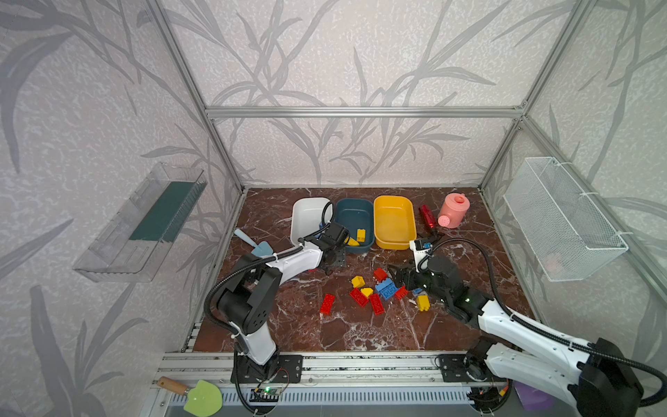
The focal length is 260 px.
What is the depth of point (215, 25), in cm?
76.3
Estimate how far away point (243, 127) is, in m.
1.027
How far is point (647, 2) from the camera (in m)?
0.589
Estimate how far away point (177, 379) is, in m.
0.732
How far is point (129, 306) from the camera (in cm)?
66.4
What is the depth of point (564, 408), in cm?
70.3
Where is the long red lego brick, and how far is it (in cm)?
(328, 303), 86.1 cm
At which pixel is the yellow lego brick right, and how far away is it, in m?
(423, 301), 0.845 m
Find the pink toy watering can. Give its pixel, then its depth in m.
(455, 205), 1.005 m
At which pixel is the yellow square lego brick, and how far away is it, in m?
(358, 281), 0.908 m
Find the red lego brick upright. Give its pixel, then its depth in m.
(377, 306), 0.852 m
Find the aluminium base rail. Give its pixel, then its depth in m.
(327, 379), 0.740 m
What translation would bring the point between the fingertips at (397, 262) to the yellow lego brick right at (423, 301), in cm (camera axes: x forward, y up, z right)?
3.1, -13.5, 9.2
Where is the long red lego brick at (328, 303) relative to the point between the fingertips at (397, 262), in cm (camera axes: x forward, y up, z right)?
4.7, -14.6, -22.3
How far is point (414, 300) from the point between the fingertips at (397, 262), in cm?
17.5
